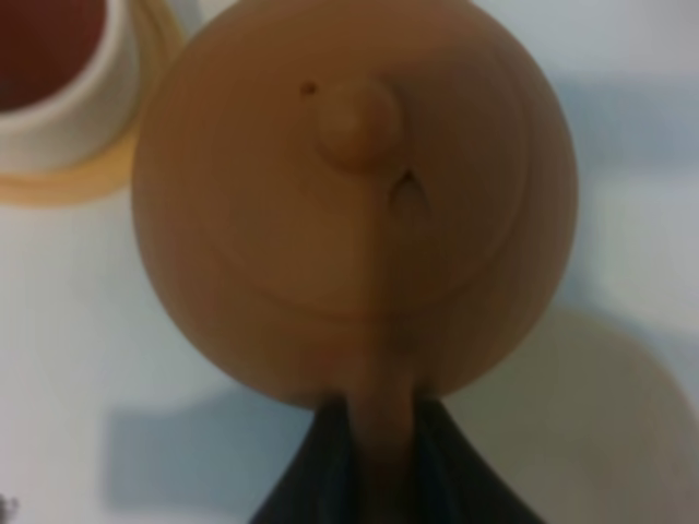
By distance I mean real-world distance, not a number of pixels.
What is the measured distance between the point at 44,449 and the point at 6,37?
3.91 inches

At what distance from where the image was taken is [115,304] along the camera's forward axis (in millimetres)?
169

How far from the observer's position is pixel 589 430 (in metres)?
0.190

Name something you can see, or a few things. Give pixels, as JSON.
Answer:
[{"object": "teapot", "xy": [356, 197]}]

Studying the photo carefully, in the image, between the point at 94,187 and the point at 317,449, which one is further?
the point at 94,187

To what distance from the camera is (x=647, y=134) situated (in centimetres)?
21.3

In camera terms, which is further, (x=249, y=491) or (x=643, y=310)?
(x=643, y=310)

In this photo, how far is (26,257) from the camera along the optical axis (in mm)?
166

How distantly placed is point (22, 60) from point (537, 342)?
0.154 metres

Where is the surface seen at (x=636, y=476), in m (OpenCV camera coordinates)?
(0.081, 0.061, 0.193)

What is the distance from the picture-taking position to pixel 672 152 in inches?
8.44

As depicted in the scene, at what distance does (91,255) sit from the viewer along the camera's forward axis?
16.9 centimetres

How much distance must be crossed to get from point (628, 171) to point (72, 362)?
170mm

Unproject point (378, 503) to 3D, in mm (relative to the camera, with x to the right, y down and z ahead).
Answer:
(4, 36, 99)

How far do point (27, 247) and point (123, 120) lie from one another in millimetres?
39

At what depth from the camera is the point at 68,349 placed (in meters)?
0.165

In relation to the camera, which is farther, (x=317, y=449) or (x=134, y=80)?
(x=134, y=80)

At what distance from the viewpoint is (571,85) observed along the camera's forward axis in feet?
0.687
